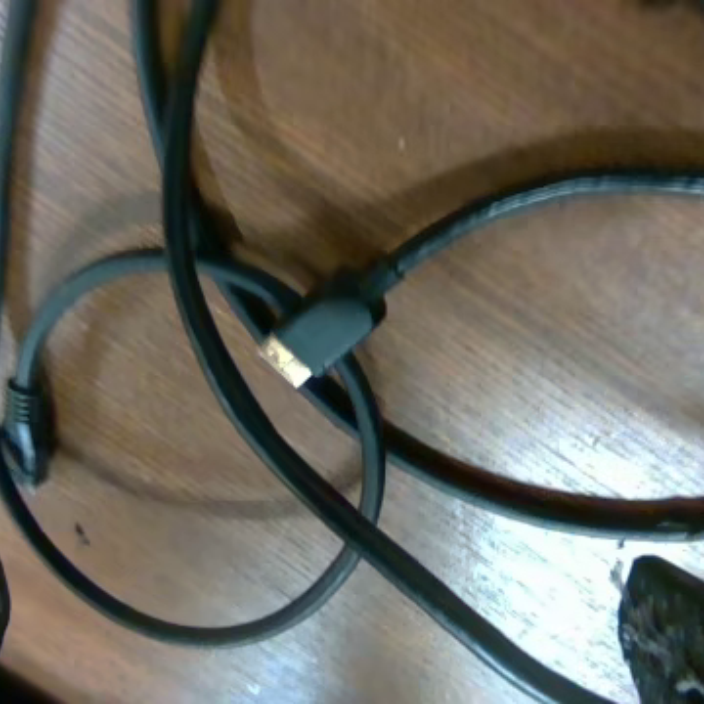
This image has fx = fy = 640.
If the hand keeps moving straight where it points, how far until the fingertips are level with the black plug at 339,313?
~0.054 m
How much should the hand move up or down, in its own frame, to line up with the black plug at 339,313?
0.022 m up
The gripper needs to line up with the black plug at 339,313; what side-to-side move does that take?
0.004 m to the right
